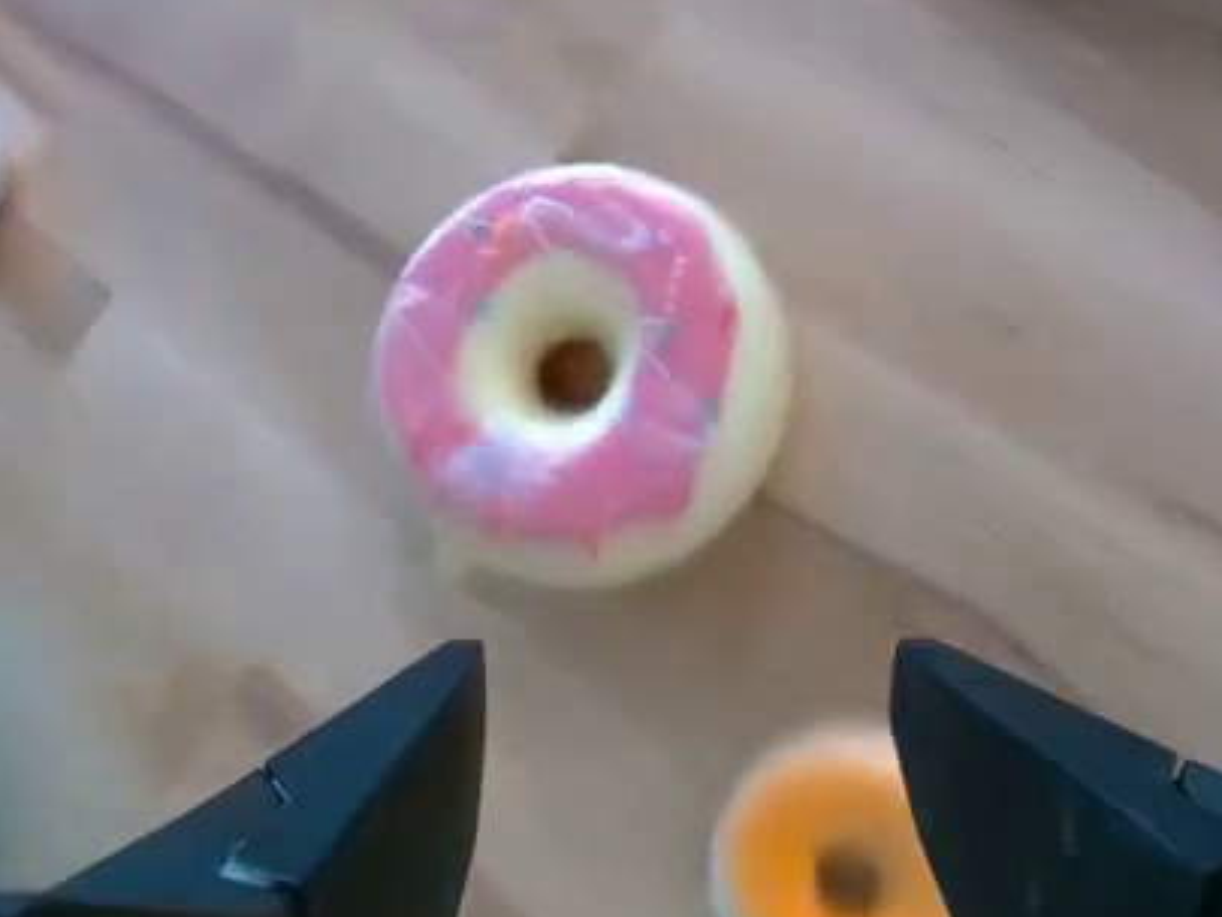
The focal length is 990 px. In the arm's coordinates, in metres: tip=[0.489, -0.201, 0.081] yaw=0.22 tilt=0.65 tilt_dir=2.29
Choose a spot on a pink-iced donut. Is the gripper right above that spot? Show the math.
Pink-iced donut: pixel (574, 369)
Spot straight below the gripper: (823, 705)
Gap right in the picture ≈ -0.044 m
Gap up in the picture ≈ 0.066 m
Picture right, in the arm's axes = (cos(yaw), sin(yaw)) = (cos(0.22), sin(0.22)) = (0.976, 0.218)
Picture up, in the arm's axes = (-sin(yaw), cos(yaw)) = (-0.218, 0.976)
Move = gap right × picture right + gap up × picture up = -0.044 × (0.976, 0.218) + 0.066 × (-0.218, 0.976) = (-0.057, 0.055) m
Goal = tip + move = (0.489, -0.201) + (-0.057, 0.055) = (0.432, -0.146) m
Distance to move = √((-0.057)² + 0.055²) = 0.079 m
Lined up (within 0.02 m)? 0.079 ≥ 0.02, so no
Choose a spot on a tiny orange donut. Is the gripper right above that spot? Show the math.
Tiny orange donut: pixel (843, 876)
Spot straight below the gripper: (823, 705)
Gap right in the picture ≈ 0.005 m
Gap up in the picture ≈ -0.029 m
Picture right, in the arm's axes = (cos(yaw), sin(yaw)) = (cos(0.22), sin(0.22)) = (0.976, 0.218)
Picture up, in the arm's axes = (-sin(yaw), cos(yaw)) = (-0.218, 0.976)
Move = gap right × picture right + gap up × picture up = 0.005 × (0.976, 0.218) + (-0.029) × (-0.218, 0.976) = (0.011, -0.027) m
Goal = tip + move = (0.489, -0.201) + (0.011, -0.027) = (0.500, -0.228) m
Distance to move = √(0.011² + (-0.027)²) = 0.029 m
Lined up (within 0.02 m)? 0.029 ≥ 0.02, so no
